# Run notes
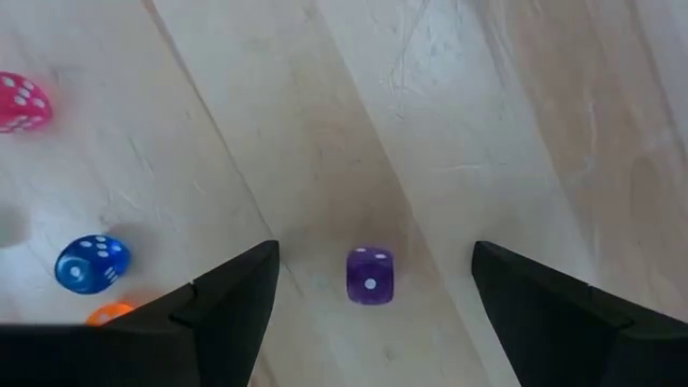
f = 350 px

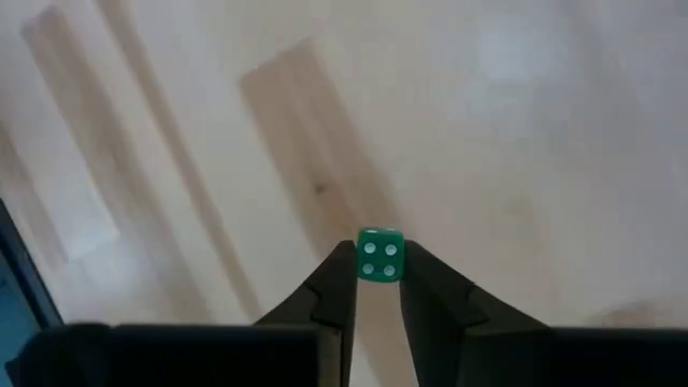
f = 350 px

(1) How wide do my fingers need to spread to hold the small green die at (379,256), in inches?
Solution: 0.5 inches
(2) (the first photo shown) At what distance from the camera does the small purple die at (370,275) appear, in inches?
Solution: 3.9 inches
